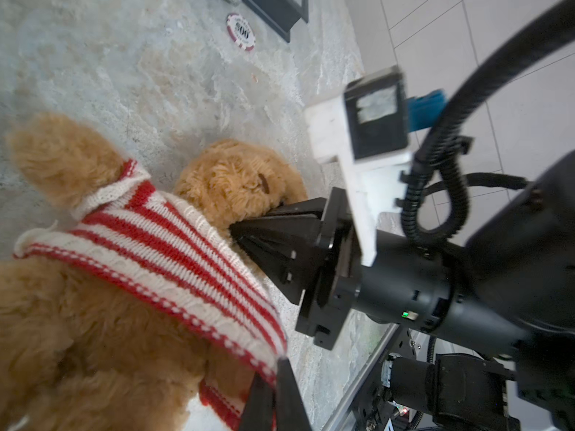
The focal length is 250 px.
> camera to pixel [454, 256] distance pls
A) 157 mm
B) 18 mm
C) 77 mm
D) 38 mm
A)
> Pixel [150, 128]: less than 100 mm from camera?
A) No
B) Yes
A)
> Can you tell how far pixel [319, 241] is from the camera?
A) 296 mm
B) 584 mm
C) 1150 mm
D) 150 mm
D)
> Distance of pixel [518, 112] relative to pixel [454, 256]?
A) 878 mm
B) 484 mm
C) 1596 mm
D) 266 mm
B)
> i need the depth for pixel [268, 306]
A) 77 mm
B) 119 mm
B)
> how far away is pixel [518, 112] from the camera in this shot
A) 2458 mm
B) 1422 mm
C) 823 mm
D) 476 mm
D)
